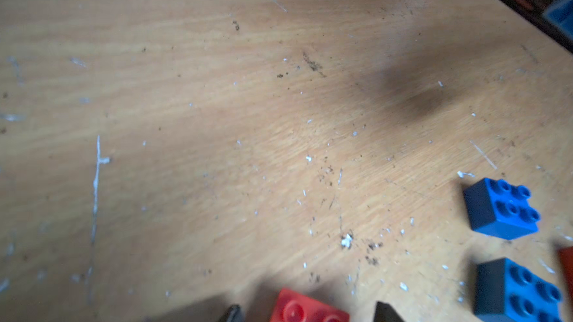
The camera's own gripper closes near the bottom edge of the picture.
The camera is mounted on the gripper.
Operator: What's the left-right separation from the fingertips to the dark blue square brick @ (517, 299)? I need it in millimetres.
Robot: Right by 109 mm.
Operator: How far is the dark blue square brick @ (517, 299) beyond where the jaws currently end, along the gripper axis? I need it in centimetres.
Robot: 1.3 cm.
